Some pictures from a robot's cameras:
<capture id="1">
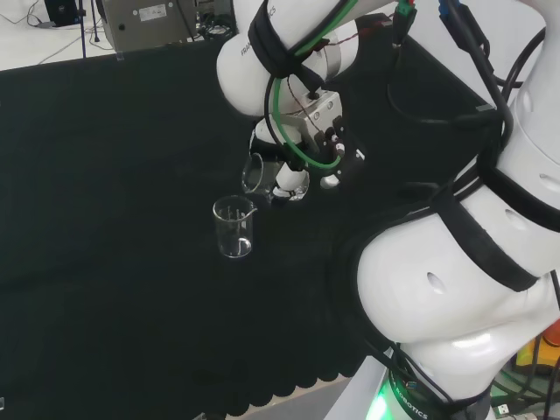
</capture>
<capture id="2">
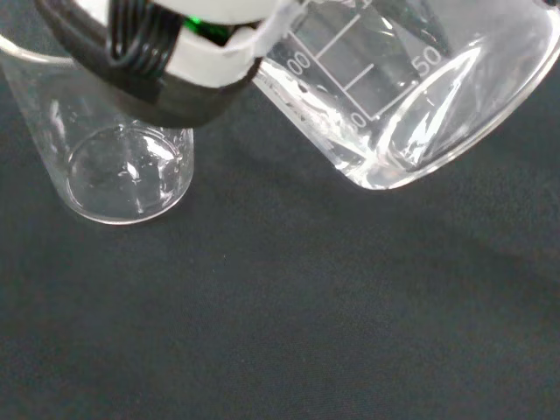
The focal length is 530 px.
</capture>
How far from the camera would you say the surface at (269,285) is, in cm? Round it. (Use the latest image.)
approximately 24 cm

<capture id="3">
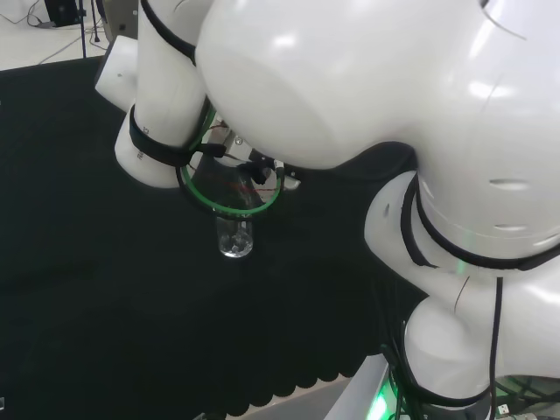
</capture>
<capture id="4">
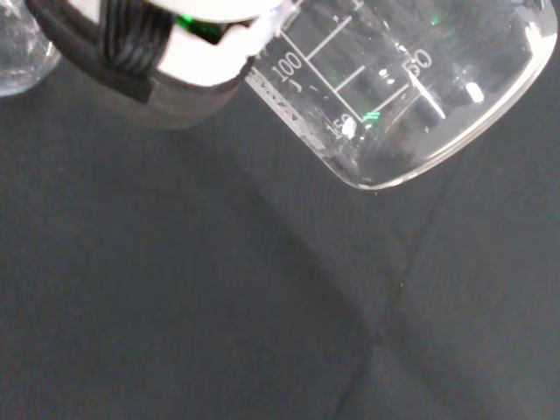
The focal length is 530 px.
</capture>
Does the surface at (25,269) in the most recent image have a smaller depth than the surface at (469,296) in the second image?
yes

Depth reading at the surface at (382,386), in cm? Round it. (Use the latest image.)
approximately 32 cm

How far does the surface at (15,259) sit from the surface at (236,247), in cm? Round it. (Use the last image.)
approximately 10 cm

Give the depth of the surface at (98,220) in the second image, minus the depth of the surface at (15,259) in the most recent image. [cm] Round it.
4 cm

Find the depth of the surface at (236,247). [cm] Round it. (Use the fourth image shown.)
approximately 27 cm

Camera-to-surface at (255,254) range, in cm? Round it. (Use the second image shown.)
approximately 25 cm

